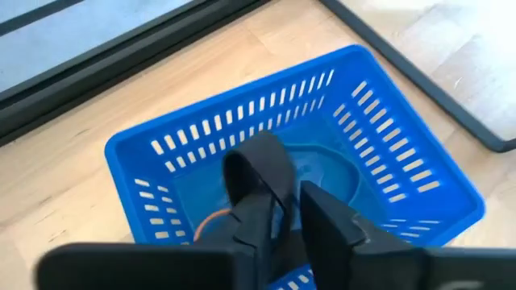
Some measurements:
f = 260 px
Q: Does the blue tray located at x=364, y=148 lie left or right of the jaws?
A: Right
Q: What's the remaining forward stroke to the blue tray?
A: 7.1 centimeters
